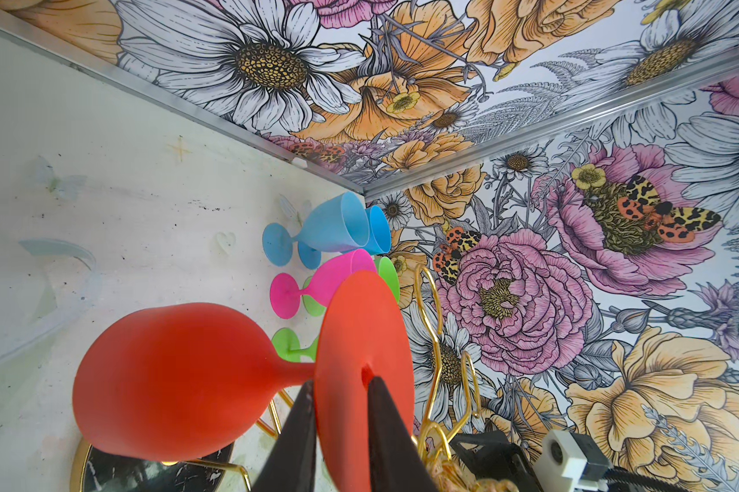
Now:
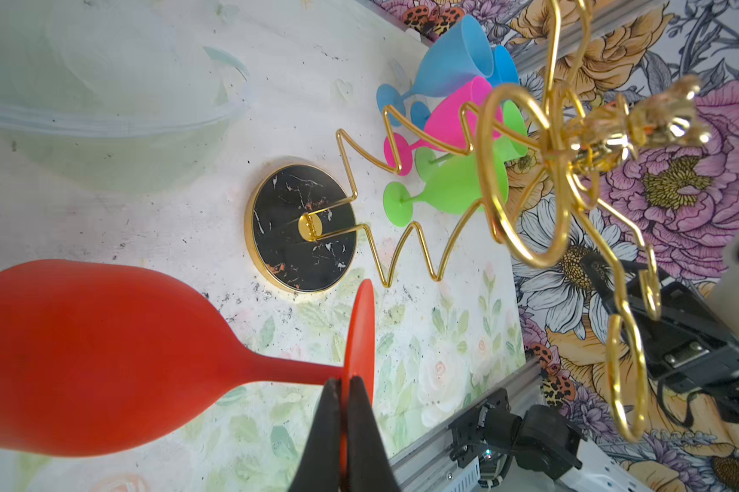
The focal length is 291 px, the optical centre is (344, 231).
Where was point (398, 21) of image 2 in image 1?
[285, 151]
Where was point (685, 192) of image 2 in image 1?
[505, 305]
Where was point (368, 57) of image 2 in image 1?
[254, 199]
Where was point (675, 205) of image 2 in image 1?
[500, 315]
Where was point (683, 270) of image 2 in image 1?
[509, 368]
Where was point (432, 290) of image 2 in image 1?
hidden
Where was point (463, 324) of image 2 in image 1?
hidden
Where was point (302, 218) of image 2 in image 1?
hidden
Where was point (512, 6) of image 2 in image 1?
[382, 150]
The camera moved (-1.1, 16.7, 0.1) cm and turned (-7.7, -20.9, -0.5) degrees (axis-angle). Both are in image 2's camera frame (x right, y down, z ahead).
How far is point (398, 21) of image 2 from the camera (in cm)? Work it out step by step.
Match in image 1: (285, 151)
Lens distortion: small, but non-square pixels can throw off triangulation
Depth by eye: about 60.4 cm
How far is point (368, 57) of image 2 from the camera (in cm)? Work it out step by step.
Match in image 1: (254, 199)
Lens distortion: small, but non-square pixels can throw off triangulation
Depth by eye: about 51.5 cm
